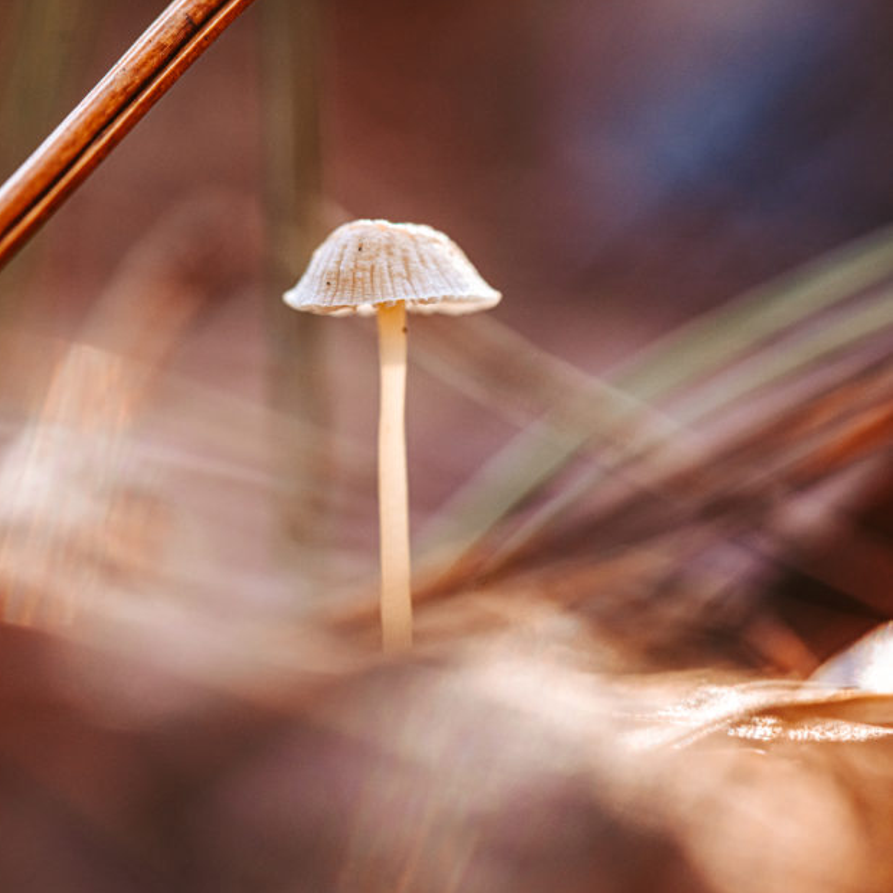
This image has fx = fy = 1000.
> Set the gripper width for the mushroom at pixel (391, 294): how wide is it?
Approximately 12 mm
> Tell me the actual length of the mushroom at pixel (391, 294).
Approximately 24 mm
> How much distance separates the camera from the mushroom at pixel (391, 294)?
Approximately 56 mm
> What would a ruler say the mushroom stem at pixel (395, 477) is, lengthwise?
Approximately 19 mm
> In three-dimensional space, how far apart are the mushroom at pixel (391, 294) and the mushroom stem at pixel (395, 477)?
Approximately 10 mm
